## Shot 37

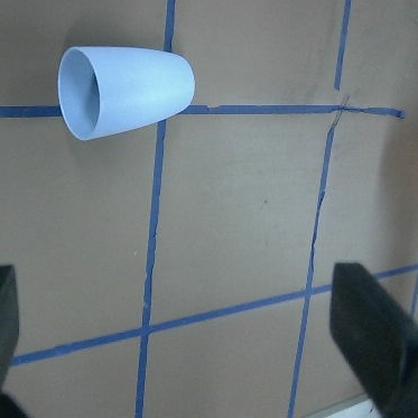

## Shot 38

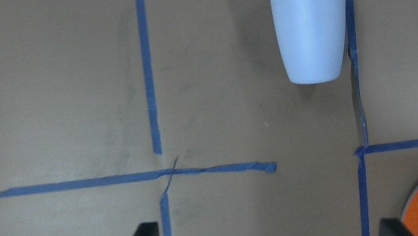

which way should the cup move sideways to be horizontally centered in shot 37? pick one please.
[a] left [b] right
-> b
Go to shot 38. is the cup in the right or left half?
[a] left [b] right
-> b
